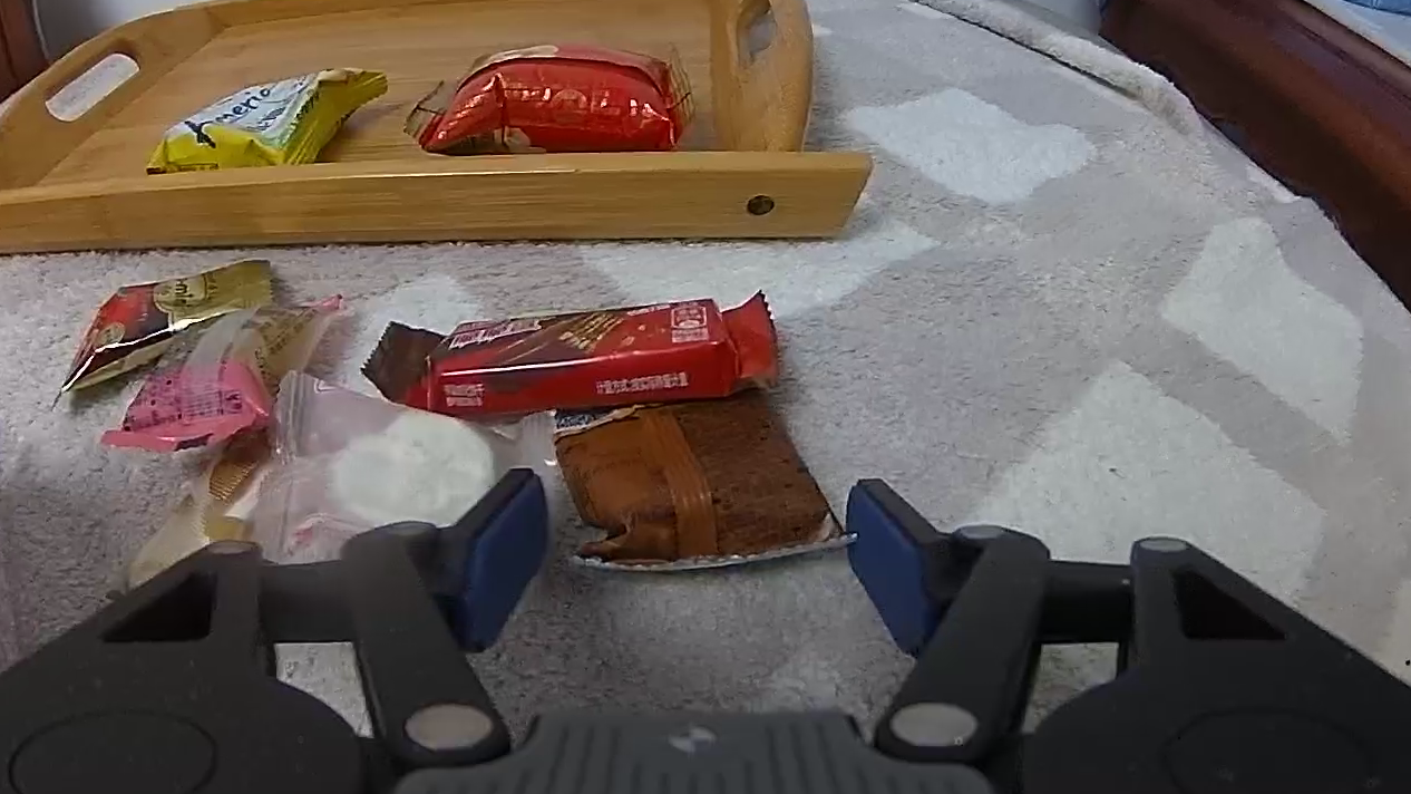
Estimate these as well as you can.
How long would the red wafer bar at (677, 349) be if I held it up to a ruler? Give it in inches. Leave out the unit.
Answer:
3.8
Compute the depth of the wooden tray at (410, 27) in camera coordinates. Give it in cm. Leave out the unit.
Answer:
40.3
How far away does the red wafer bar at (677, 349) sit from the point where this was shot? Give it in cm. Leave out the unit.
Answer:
18.0
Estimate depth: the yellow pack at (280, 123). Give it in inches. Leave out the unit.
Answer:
10.2
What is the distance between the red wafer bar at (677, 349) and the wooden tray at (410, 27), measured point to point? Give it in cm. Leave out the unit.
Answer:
30.4
